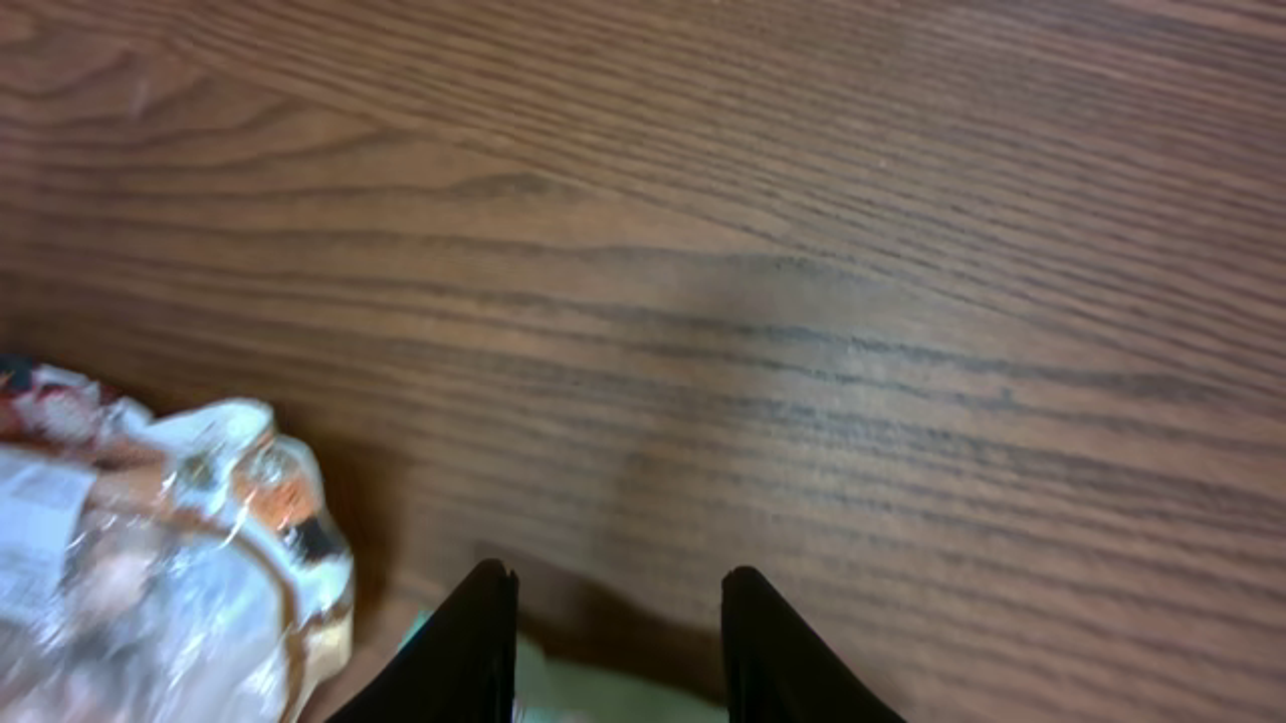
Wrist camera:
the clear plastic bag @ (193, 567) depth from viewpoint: 179 mm
